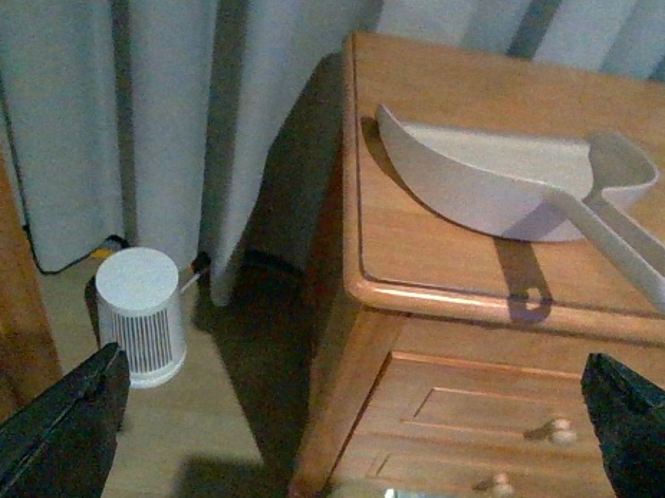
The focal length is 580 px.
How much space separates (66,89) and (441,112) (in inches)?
18.90

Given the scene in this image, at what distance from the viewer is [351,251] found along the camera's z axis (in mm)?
427

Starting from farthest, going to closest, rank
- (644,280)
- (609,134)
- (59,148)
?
1. (59,148)
2. (609,134)
3. (644,280)

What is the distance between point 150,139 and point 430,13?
1.269 ft

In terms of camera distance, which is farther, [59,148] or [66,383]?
[59,148]

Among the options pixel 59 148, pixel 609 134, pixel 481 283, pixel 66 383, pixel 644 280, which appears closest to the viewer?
pixel 66 383

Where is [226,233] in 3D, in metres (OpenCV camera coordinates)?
(-0.163, -0.024, 0.869)

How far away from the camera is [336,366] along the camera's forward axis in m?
0.51

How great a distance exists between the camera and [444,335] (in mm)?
456

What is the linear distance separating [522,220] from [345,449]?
1.059 ft

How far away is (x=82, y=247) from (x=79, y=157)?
7.43 inches

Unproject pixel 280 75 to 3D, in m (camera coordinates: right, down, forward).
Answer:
(-0.063, -0.210, 0.690)

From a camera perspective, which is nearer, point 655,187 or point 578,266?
point 578,266

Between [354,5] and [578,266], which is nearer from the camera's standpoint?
[578,266]

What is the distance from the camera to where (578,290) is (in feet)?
1.43

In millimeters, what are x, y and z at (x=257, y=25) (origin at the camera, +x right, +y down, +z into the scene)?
(-83, -250, 634)

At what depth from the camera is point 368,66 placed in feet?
2.07

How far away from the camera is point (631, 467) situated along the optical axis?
0.297ft

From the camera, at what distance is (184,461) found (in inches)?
31.27

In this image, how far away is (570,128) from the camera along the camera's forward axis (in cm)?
61.6

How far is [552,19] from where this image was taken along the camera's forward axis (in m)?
0.68

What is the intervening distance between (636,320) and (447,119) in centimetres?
25.9

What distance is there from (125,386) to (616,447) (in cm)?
8.2
